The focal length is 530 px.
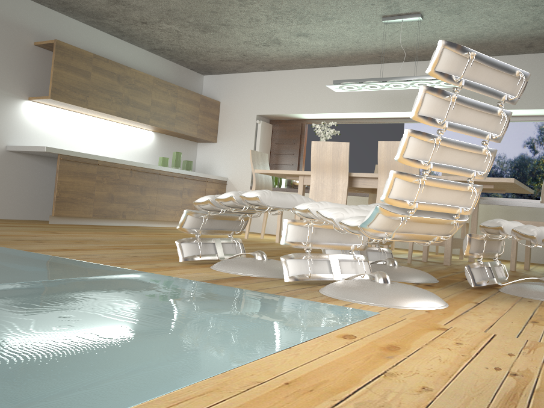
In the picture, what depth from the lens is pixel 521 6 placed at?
498 cm

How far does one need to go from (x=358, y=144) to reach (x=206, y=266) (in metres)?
5.20

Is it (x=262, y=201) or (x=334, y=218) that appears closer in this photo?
(x=334, y=218)

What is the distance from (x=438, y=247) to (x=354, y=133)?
2.11m

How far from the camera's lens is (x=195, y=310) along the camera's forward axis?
1.68 metres

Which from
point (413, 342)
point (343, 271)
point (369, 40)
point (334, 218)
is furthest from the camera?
point (369, 40)

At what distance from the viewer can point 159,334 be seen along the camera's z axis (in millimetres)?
1331

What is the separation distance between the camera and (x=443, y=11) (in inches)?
206

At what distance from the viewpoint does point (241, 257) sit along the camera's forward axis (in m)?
2.97

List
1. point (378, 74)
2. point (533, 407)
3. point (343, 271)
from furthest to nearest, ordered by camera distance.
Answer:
point (378, 74) > point (343, 271) > point (533, 407)

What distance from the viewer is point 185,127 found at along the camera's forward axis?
7768 mm

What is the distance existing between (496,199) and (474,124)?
513 cm

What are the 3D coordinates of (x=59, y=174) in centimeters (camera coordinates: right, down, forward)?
(-226, -31, 566)

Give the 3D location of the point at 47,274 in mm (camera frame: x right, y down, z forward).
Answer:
(-899, 282, 2142)

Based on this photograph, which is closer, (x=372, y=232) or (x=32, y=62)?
(x=372, y=232)

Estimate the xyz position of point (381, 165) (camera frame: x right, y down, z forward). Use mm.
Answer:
(948, -335, 4594)

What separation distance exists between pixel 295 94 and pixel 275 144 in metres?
0.92

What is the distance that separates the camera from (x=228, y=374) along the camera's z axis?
1.06m

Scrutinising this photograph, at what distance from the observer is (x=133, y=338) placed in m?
1.27

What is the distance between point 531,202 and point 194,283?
5544 mm

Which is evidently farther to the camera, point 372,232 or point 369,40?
point 369,40

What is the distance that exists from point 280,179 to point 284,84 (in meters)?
1.41

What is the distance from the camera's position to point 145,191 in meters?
6.80
